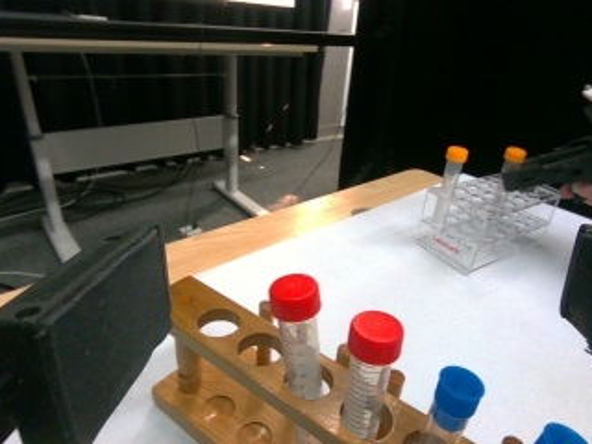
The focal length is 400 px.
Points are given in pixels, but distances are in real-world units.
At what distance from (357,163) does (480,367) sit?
145.5cm

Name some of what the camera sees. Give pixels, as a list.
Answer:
- wooden rack [213, 337]
- clear rack [480, 222]

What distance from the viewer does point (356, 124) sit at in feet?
5.29

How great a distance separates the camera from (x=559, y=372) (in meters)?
0.31

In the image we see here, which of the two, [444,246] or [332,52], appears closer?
[444,246]

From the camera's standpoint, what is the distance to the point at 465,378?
147mm

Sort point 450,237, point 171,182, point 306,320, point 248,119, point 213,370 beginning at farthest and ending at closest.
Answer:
point 248,119 > point 171,182 > point 450,237 > point 213,370 > point 306,320

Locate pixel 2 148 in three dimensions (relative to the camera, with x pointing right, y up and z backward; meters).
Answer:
(-1.268, 0.317, -1.838)

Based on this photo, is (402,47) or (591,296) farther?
(402,47)

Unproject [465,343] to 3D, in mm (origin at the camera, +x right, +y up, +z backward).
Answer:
(145, -104, -333)

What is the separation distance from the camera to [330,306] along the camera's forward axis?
36.7 cm

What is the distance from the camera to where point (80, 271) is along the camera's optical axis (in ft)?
0.23

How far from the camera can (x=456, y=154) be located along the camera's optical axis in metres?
0.42

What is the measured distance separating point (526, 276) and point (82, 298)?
46.4 cm

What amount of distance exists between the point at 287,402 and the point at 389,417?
45mm

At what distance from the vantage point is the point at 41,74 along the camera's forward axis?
1620 millimetres

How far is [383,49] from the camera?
4.847 ft

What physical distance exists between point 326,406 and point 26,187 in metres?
2.19
